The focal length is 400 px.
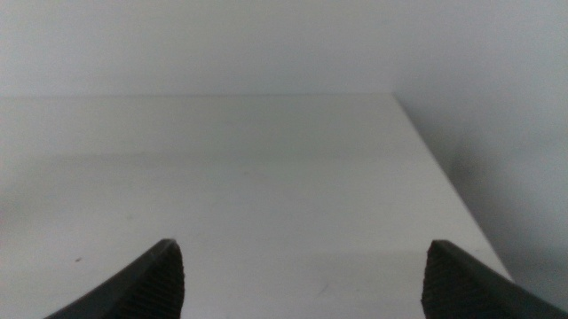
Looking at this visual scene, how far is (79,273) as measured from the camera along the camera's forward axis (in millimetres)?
338

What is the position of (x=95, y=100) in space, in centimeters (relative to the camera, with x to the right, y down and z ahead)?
(-29.3, -9.0, 62.6)

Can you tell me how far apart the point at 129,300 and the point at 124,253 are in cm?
30.4

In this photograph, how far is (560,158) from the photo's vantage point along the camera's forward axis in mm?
491

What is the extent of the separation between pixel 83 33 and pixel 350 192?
445 millimetres

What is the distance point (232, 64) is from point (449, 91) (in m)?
0.362

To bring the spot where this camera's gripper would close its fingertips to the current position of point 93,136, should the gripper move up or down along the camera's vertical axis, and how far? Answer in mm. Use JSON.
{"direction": "up", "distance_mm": 61}

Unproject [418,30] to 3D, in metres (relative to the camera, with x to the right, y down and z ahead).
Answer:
(0.205, -0.196, 0.616)

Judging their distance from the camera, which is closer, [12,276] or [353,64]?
[12,276]

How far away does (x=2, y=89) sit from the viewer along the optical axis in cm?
62.0

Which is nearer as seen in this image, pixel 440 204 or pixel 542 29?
pixel 440 204

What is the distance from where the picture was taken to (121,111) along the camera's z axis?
1.960ft

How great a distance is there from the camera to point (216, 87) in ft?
2.109

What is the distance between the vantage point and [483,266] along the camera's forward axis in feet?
0.324

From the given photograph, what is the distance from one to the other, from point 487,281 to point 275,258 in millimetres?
281

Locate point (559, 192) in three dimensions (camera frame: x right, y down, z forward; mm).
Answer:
(338, 42, 494)

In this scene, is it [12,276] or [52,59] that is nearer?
[12,276]

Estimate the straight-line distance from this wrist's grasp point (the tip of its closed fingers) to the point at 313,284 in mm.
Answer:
230

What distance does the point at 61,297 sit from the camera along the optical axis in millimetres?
317

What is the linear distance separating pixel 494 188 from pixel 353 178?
284 mm

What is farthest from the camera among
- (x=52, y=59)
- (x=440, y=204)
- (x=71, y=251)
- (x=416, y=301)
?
(x=52, y=59)

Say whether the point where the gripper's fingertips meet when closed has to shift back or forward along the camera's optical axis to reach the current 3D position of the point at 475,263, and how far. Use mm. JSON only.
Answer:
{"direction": "back", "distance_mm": 19}

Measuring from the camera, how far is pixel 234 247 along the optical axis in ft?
1.210

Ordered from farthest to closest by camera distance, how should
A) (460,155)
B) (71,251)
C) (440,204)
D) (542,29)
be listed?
(460,155) → (542,29) → (440,204) → (71,251)

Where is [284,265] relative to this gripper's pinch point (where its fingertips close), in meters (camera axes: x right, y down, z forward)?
(-0.006, 0.062, 0.234)

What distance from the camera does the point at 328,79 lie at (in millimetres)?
649

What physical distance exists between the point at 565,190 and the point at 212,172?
42.4 cm
